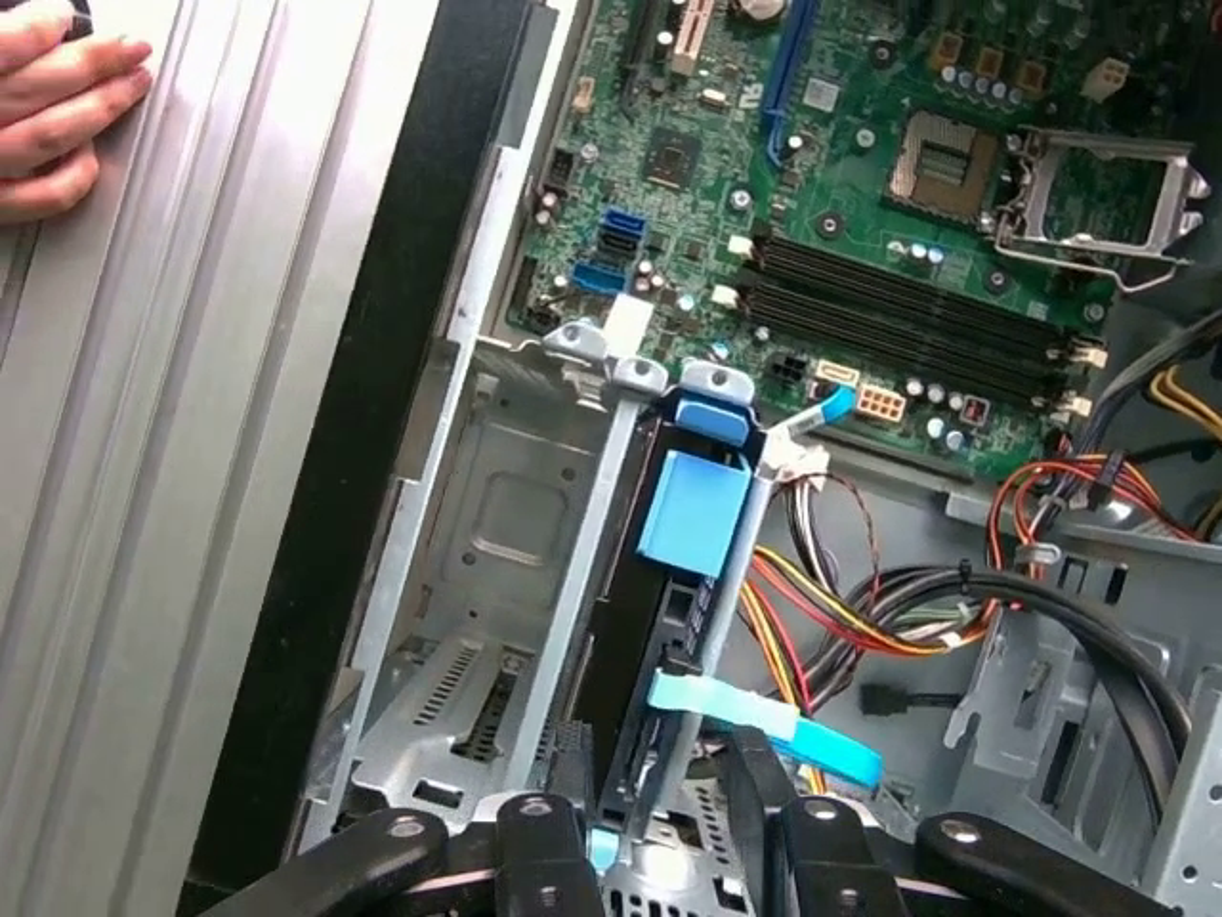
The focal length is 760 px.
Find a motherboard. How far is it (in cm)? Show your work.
Pixel: (791, 172)
Edges: (575, 76), (1126, 252)
Span in the image = √((1126 - 575)² + (252 - 76)²) = 578 px
Real span ≈ 23.1 cm
Distance = focal length × real span / span in the image = 760 × 23.1 / 578 = 30.4 cm
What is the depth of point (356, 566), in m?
0.160
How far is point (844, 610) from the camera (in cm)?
25.7
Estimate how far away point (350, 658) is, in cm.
16.7
